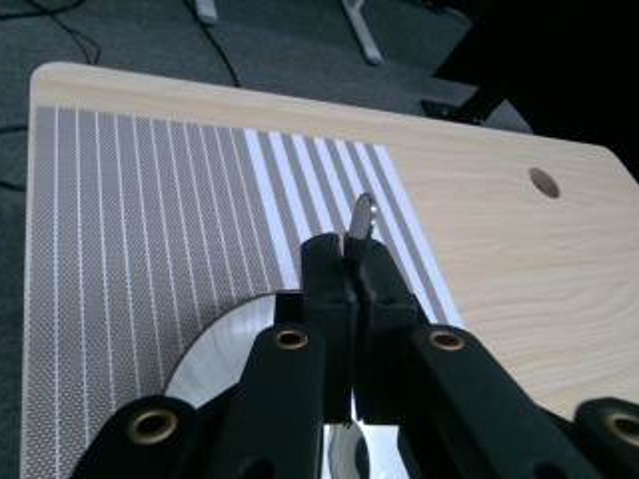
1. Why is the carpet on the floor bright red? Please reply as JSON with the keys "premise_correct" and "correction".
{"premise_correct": false, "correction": "The carpet is dark grey, not bright red."}
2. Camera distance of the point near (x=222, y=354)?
24.1 cm.
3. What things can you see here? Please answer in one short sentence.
A black gripper holding a small metallic piece, a shiny silver disc, a striped mat, a wooden table, and cables on a grey carpet.
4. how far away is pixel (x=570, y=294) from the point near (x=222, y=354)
37.4 cm.
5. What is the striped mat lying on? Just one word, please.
Table
